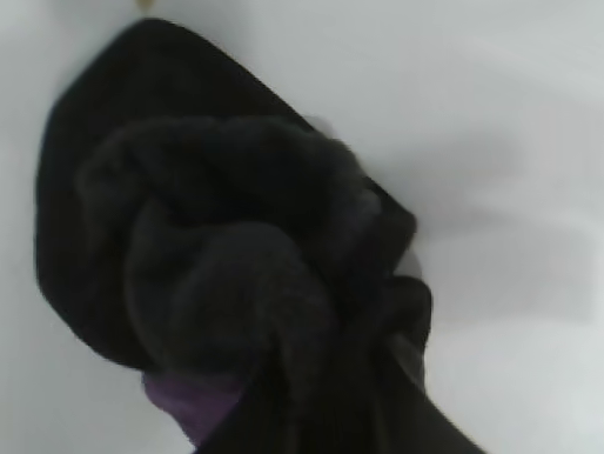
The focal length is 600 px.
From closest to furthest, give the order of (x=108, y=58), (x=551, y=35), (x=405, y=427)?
(x=405, y=427)
(x=551, y=35)
(x=108, y=58)

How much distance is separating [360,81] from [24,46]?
98 mm

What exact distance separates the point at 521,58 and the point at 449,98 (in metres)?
0.019

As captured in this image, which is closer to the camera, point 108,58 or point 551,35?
point 551,35

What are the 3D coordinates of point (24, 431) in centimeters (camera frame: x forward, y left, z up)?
(19.6, 8.8, -6.5)

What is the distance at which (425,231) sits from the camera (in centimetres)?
15.7

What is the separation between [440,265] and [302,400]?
77mm

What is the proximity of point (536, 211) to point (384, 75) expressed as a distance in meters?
0.051

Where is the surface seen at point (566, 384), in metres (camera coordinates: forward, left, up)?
(0.156, -0.069, -0.041)

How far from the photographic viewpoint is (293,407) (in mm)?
89

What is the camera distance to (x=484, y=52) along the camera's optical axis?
0.484 feet

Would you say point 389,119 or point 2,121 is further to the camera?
point 2,121

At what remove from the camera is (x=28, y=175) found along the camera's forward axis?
183mm

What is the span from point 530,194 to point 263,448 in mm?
102

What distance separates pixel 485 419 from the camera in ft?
0.533

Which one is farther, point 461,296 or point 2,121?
point 2,121

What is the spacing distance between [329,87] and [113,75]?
6.0cm

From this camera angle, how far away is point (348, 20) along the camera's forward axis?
15.3cm

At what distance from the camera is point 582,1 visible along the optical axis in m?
0.142

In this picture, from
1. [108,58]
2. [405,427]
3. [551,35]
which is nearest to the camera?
[405,427]

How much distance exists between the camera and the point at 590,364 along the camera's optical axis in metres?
0.154

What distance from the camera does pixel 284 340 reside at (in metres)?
0.107

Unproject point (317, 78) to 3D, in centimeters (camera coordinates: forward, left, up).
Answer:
(15.7, -0.4, 3.9)
